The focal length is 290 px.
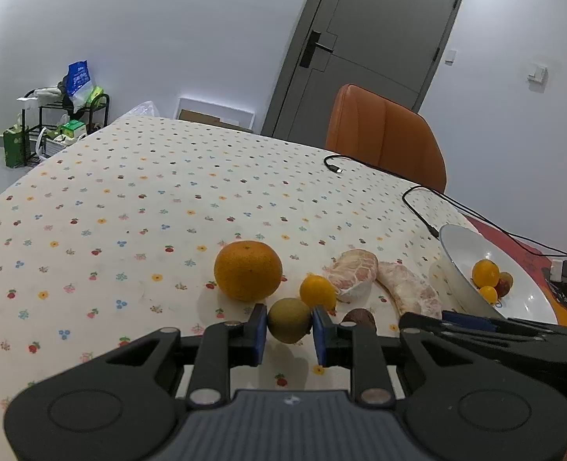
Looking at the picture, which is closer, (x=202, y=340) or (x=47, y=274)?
(x=202, y=340)

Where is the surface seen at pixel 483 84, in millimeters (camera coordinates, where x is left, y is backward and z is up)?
(-994, -1071, 747)

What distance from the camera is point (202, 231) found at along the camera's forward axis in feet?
0.79

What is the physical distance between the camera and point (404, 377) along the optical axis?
0.262 feet

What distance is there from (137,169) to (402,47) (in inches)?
70.09

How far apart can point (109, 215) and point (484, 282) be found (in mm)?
402

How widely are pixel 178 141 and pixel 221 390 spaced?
40.1cm

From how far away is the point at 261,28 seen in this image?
135.4 cm

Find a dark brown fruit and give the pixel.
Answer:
[357, 318]

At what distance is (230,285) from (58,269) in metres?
0.12

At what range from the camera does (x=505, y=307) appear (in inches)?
11.04

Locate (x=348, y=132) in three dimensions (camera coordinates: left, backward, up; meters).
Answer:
(-0.142, -0.611, 0.219)

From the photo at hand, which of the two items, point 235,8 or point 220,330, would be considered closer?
point 220,330

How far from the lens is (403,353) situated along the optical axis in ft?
0.29

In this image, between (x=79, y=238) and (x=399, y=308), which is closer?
(x=79, y=238)

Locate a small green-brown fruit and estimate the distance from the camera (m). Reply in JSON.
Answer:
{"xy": [289, 318], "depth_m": 0.139}

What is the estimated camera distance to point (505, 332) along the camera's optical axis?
165mm

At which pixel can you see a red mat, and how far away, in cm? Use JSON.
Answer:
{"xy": [502, 235], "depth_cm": 57.3}

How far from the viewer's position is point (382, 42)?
1.41 meters

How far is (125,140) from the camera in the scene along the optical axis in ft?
1.15

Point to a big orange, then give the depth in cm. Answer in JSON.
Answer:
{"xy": [248, 271], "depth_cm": 17.3}
